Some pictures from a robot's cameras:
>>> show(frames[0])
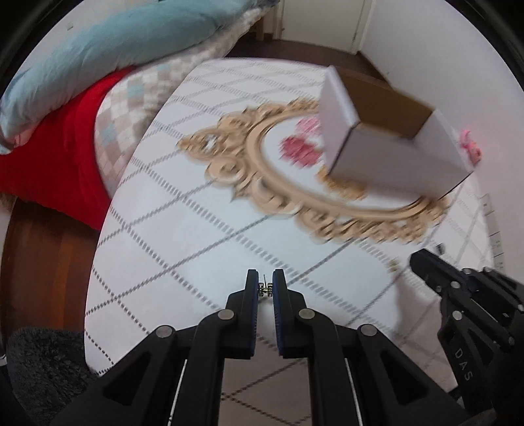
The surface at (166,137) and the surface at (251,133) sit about 0.10 m from each other.
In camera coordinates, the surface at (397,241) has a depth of 0.17 m.
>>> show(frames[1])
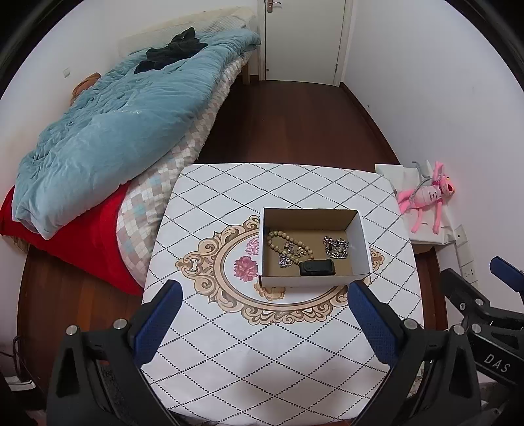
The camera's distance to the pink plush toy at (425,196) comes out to 0.67 m.
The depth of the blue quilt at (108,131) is 0.34 m.
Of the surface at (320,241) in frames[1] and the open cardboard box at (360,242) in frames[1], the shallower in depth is the open cardboard box at (360,242) in frames[1].
